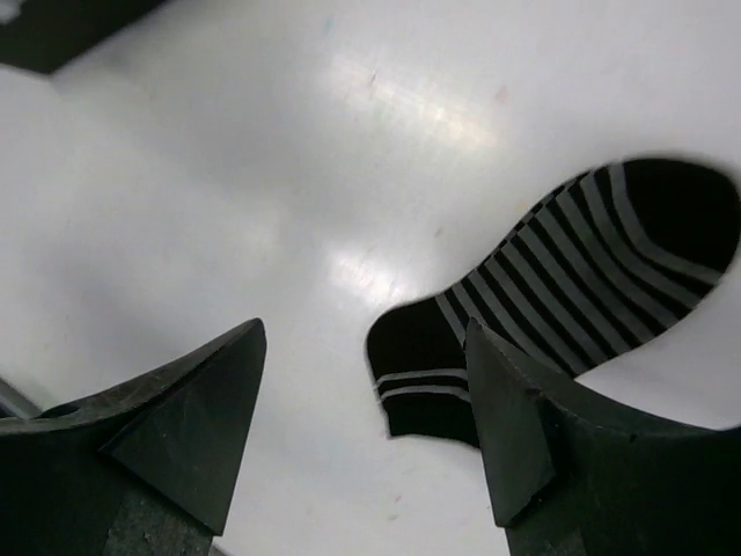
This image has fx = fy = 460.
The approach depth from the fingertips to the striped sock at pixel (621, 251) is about 0.064 metres.
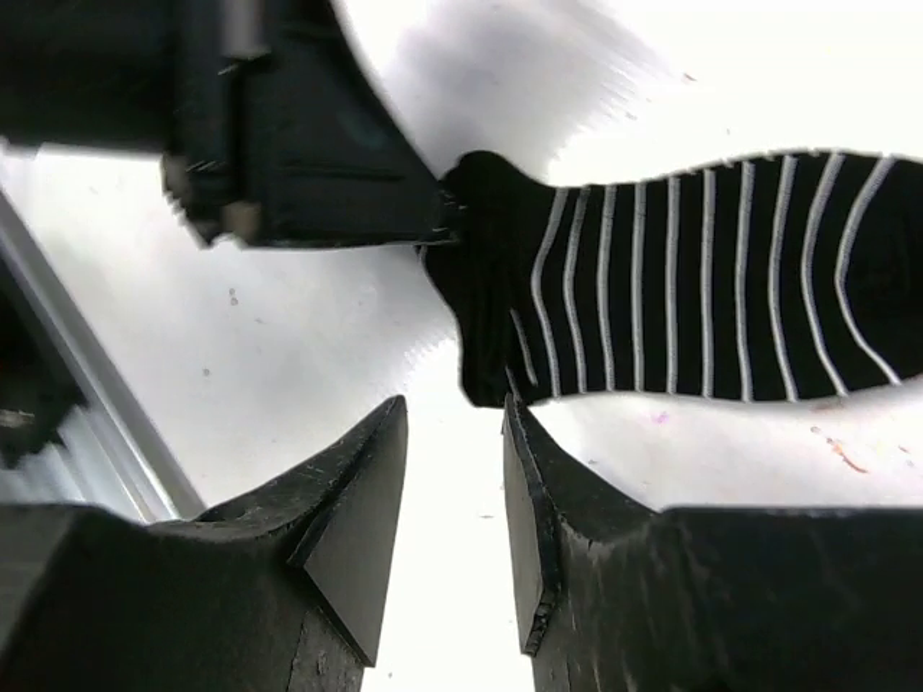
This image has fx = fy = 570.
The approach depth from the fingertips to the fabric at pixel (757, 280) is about 0.055 metres.
